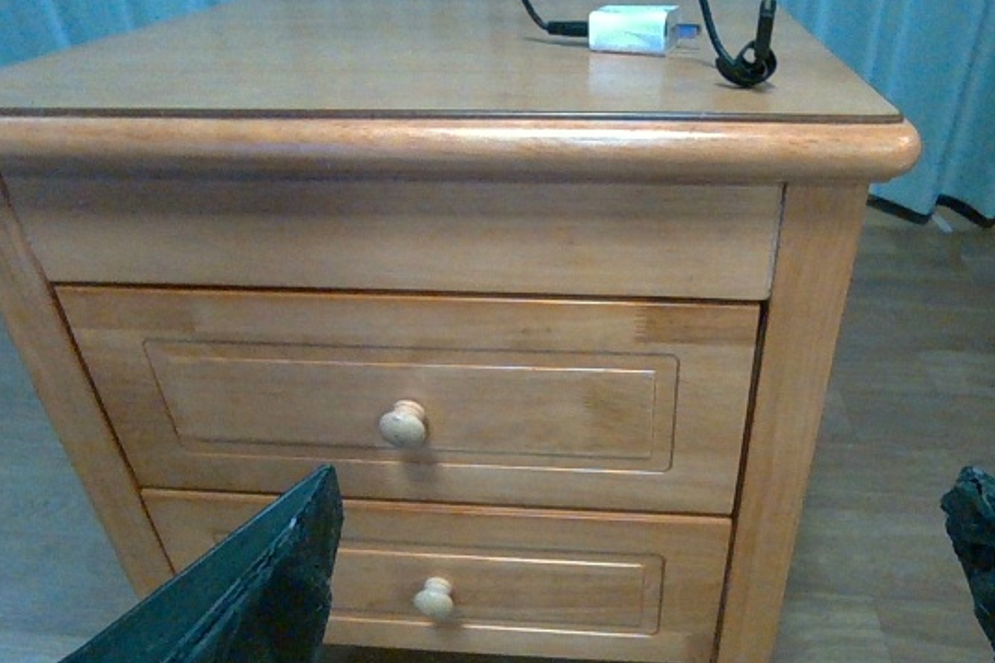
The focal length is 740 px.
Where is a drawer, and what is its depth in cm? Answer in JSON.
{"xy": [547, 584], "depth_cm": 47.7}
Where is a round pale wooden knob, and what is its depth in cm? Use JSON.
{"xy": [404, 426], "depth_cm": 39.0}
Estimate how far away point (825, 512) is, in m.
0.754
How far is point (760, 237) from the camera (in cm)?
33.7
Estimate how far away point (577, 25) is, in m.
0.442
